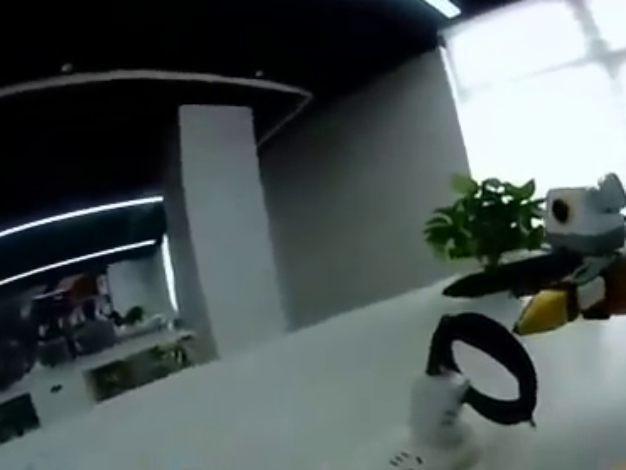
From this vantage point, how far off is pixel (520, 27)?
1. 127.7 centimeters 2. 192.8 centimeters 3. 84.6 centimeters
2
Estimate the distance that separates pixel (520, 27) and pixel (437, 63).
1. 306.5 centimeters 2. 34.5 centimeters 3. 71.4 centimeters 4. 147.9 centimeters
3
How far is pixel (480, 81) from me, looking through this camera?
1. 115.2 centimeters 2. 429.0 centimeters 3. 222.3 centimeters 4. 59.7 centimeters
3
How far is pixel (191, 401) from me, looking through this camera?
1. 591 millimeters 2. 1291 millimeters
1
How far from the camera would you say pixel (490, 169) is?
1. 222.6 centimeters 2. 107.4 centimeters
1
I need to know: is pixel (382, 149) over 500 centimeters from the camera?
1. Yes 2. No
2
